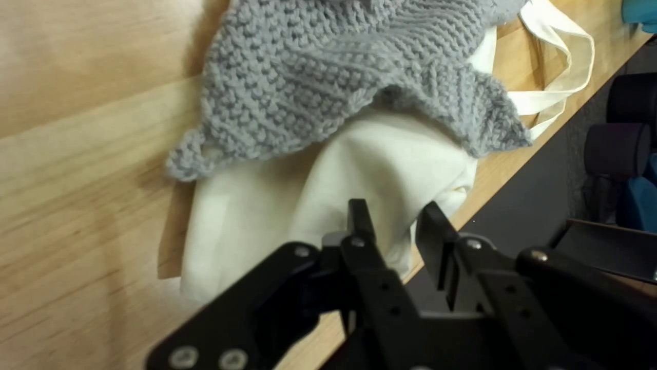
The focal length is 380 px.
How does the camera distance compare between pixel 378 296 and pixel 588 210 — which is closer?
pixel 378 296

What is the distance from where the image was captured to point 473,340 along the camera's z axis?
0.087 meters

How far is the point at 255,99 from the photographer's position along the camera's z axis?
0.175 metres

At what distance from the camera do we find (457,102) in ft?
0.611

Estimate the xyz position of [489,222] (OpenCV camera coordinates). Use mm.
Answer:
(1136, 266, 2702)

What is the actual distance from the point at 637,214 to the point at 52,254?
14.643ft

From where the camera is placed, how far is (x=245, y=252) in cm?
20.2

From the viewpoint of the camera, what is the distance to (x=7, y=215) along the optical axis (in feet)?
0.464

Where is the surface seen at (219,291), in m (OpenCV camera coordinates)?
(-0.057, 0.054, 0.194)

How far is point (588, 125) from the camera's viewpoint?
12.723 feet

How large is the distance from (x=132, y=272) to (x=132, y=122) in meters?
0.068

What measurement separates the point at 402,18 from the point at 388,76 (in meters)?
0.070

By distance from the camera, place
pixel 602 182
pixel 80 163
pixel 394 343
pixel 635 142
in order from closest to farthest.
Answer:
pixel 394 343
pixel 80 163
pixel 635 142
pixel 602 182

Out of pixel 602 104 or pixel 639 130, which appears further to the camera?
pixel 602 104

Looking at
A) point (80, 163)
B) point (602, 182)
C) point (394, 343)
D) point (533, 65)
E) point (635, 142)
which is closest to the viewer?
point (394, 343)

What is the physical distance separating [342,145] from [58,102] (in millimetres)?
116

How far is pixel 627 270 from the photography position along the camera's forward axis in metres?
3.065

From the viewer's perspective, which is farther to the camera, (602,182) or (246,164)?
(602,182)

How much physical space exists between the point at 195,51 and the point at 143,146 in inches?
2.00

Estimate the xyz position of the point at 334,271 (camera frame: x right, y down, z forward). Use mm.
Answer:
(1, 27, 118)

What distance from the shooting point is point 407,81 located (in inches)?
6.88

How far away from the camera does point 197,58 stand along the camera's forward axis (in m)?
0.179

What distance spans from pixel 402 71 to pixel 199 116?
10.0 cm
